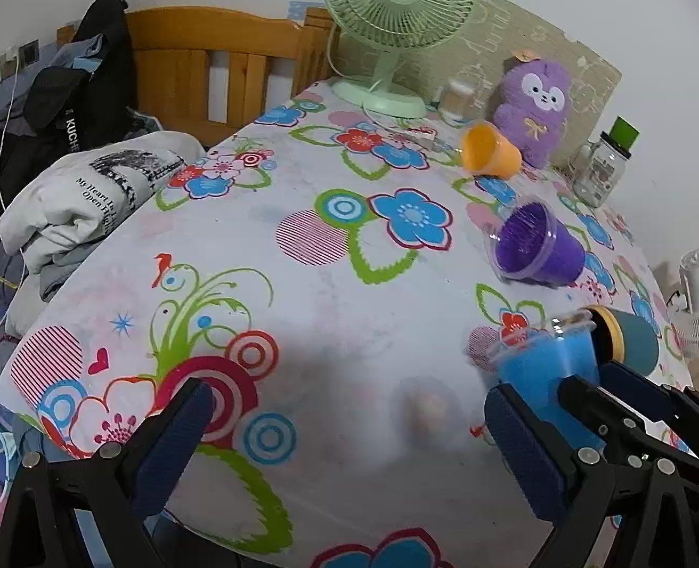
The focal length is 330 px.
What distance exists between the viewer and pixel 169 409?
8.5 centimetres

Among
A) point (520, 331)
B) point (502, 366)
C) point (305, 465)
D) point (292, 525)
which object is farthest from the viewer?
point (520, 331)

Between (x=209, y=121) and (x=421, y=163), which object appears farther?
(x=209, y=121)

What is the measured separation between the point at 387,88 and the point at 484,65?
21.9 centimetres

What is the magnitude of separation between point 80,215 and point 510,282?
0.489m

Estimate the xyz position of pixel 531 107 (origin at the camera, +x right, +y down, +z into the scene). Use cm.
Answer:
(32.4, -31.2, 45.3)

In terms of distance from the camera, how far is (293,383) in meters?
0.173

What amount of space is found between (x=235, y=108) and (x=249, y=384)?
28.27 inches

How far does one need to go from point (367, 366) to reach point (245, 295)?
88mm

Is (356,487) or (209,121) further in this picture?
(209,121)

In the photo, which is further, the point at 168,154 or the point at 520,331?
the point at 168,154

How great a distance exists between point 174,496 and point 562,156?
2.655ft

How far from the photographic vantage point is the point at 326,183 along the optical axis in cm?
30.4

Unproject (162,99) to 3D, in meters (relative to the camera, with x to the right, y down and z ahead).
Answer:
(-0.495, -0.491, 0.666)

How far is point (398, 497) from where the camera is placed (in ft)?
0.468

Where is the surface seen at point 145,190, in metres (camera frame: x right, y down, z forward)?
(-0.296, -0.137, 0.396)

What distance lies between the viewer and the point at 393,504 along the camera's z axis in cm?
14.0

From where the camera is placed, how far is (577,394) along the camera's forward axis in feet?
0.409

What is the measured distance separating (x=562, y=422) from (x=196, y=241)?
0.263 meters

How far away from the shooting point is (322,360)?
18.7 cm

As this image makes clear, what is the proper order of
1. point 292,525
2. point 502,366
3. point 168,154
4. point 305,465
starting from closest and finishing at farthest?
point 292,525 → point 305,465 → point 502,366 → point 168,154

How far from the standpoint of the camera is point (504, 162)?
1.224ft

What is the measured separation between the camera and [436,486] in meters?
0.150
